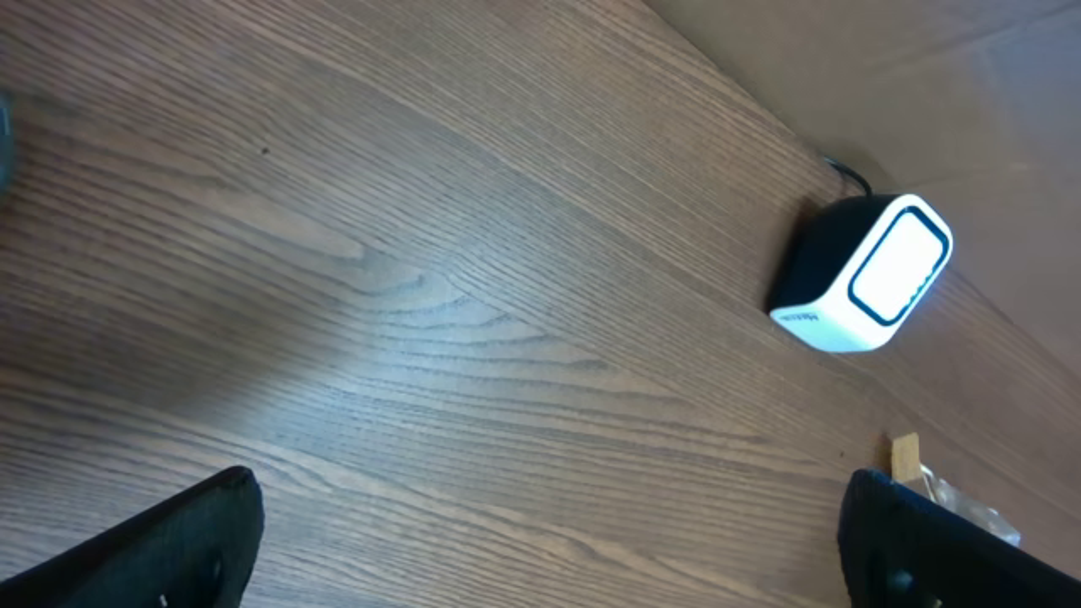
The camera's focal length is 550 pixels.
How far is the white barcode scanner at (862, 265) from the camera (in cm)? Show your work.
True span ≈ 14.0 cm
Edge pixels: (818, 348), (900, 194)
Apparent span = √((900 - 818)² + (348 - 194)²) = 174 px
Depth = focal length × true span / apparent span = 550 × 14.0 / 174 = 44.3 cm
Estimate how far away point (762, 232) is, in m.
0.47
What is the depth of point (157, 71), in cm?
27.5
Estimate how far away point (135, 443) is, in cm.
27.5
